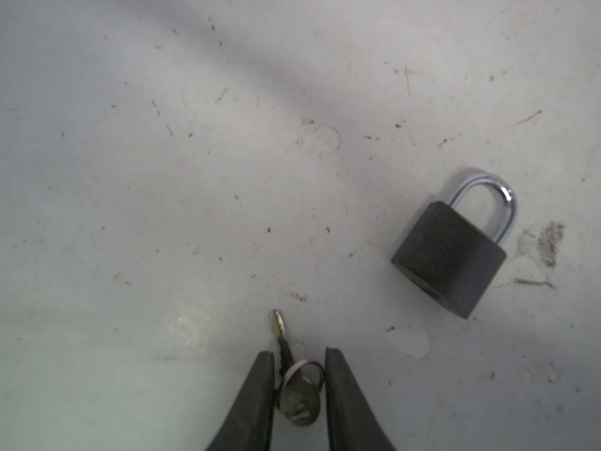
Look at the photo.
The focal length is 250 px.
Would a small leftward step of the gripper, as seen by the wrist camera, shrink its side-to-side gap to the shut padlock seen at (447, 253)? no
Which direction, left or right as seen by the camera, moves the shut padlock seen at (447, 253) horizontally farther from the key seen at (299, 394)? right
